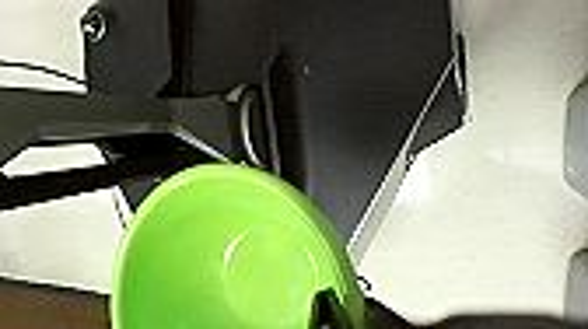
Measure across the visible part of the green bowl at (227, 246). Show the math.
Real span ≈ 10.8 cm
Opposite edges: (124, 246), (341, 246)
Apparent span = 341 − 124 = 217 px
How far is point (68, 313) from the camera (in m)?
1.30
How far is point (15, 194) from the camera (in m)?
0.20
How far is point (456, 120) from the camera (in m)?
0.44
